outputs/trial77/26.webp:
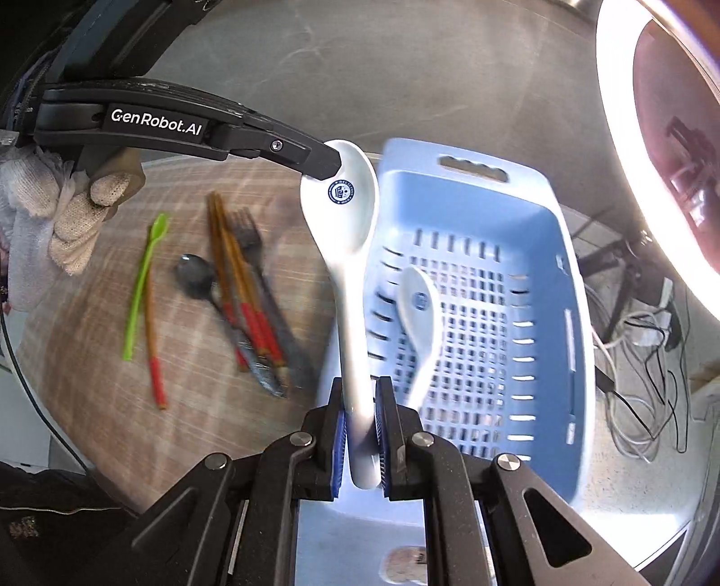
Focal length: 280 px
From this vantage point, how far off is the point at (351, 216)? 13.4 centimeters
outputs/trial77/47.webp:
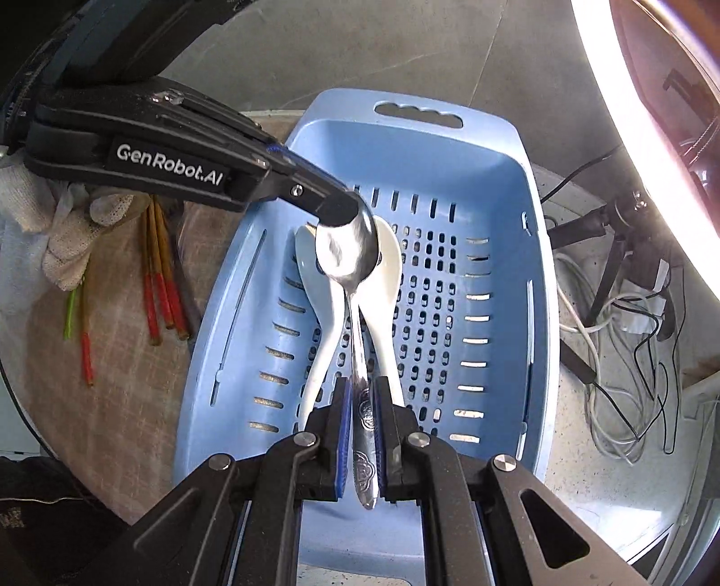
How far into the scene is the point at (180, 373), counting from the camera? 15.3 centimeters
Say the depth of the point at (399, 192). 22.8 centimeters
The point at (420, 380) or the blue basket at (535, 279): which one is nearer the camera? the blue basket at (535, 279)
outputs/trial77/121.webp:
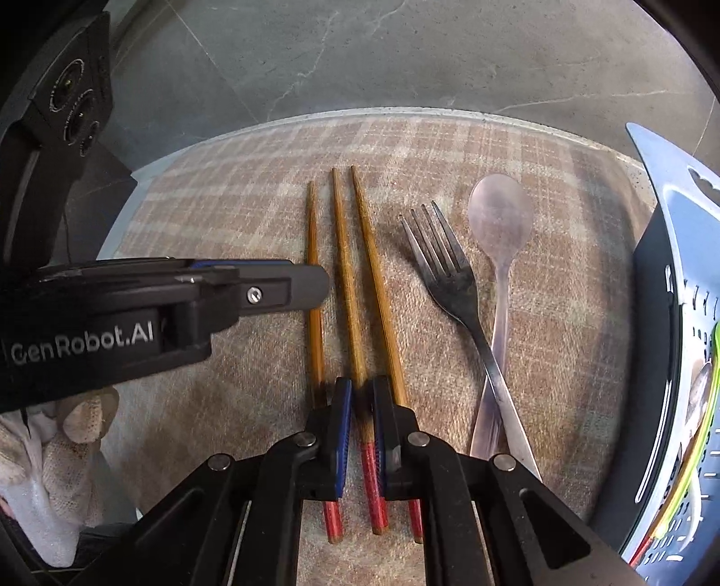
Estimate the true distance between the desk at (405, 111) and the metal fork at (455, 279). 24.3 centimeters
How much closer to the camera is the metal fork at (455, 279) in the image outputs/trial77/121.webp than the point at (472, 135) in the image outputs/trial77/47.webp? 4.4 centimeters
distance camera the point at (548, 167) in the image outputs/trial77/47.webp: 29.2 centimeters
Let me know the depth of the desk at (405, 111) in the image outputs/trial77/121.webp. 25.0 centimeters
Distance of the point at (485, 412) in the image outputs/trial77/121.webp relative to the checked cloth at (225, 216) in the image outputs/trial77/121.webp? 22.3 centimeters
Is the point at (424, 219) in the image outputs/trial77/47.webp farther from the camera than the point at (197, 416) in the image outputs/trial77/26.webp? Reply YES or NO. YES
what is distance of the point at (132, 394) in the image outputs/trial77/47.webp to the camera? 14.5 centimeters
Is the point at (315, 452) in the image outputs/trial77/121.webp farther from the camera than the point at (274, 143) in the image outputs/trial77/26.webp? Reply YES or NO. NO
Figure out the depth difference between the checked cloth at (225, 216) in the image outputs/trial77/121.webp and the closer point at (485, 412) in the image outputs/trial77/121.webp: 9.3 centimeters
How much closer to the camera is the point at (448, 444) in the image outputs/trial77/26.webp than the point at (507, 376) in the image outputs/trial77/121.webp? 3.5 centimeters
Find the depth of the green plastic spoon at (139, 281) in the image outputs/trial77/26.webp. 21.5 centimeters
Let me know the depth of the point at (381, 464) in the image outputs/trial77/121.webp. 7.0 centimeters
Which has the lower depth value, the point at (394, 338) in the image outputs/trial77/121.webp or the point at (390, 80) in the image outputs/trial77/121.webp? the point at (394, 338) in the image outputs/trial77/121.webp
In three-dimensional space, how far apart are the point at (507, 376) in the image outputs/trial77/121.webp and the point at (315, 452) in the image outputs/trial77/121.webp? 8.6 centimeters
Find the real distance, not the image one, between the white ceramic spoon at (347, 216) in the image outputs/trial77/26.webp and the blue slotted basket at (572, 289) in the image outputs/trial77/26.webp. 17.9 centimeters
